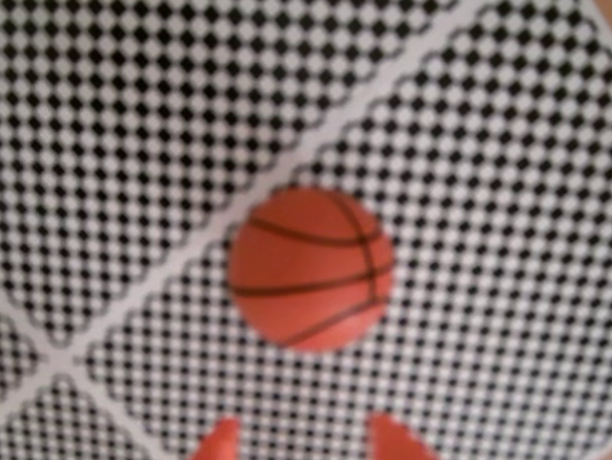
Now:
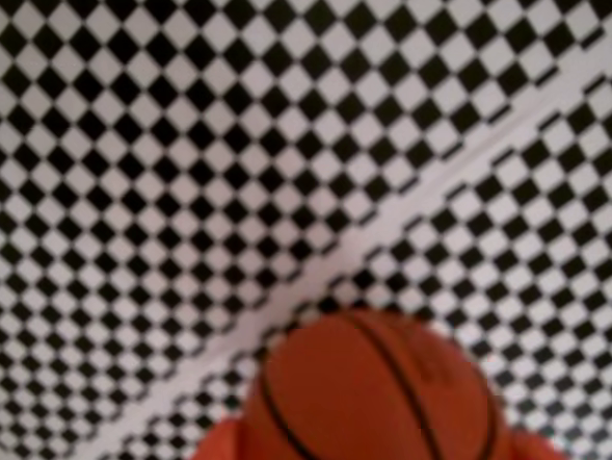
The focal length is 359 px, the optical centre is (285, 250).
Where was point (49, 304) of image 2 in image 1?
[80, 206]
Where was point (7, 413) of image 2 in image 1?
[41, 295]
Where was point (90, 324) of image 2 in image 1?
[108, 221]
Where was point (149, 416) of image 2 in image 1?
[146, 295]
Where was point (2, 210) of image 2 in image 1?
[54, 138]
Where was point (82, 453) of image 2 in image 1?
[95, 325]
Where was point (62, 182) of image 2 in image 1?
[95, 119]
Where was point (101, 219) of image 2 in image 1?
[119, 144]
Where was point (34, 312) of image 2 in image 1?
[69, 212]
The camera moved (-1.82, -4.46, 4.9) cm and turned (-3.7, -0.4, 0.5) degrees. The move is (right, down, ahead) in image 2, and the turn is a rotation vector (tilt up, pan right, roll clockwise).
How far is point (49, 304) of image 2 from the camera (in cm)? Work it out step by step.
In image 1: (80, 206)
Lens distortion: small
Corrected for the turn = (80, 206) rotated by (3.7, 0.4, -0.5) degrees = (81, 184)
Parallax in y = 184 - 304 = -120 px
Pixels from centre = 184 - 250 = -66 px
Depth = (focal length × move down - pixels from centre × move ahead) / parallax = (359 × (-4.46) - (-66) × 4.9) / (-120) = (-1601.14 - (-323.4)) / (-120) = -1277.74 / (-120) = 10.6 cm
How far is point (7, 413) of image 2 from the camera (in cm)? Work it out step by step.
In image 1: (41, 295)
Lens distortion: small
Corrected for the turn = (41, 295) rotated by (3.7, 0.4, -0.5) degrees = (46, 274)
Parallax in y = 274 - 413 = -139 px
Pixels from centre = 274 - 250 = 24 px
Depth = (focal length × move down - pixels from centre × move ahead) / parallax = (359 × (-4.46) - 24 × 4.9) / (-139) = (-1601.14 - 117.6) / (-139) = -1718.74 / (-139) = 12.4 cm
